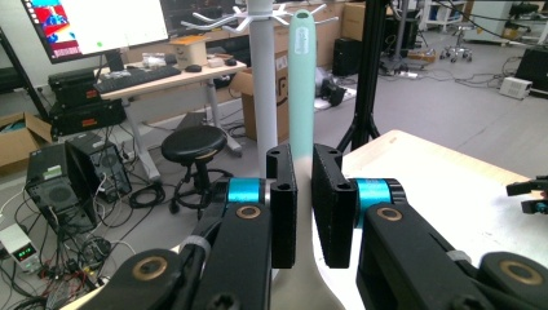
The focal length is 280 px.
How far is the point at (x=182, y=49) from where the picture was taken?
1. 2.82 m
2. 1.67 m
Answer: 2
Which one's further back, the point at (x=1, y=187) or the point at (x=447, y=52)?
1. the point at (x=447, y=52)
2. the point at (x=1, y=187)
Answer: 1
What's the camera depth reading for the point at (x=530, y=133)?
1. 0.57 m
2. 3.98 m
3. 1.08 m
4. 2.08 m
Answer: 4
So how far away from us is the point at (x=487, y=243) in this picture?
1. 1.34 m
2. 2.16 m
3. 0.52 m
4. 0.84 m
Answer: 3
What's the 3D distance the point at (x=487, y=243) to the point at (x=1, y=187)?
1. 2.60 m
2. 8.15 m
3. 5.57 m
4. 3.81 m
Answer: 1
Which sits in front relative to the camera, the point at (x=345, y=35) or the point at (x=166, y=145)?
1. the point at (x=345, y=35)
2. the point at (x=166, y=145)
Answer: 2
